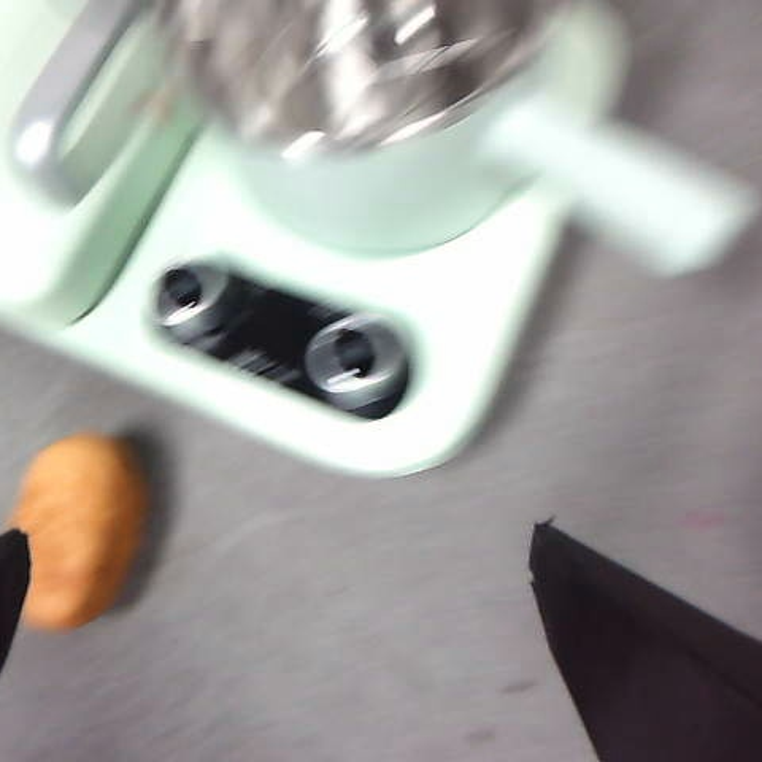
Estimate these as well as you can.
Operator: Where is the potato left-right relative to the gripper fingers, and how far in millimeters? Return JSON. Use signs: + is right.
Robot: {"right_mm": -90}
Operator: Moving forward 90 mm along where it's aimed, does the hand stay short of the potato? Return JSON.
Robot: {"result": true}
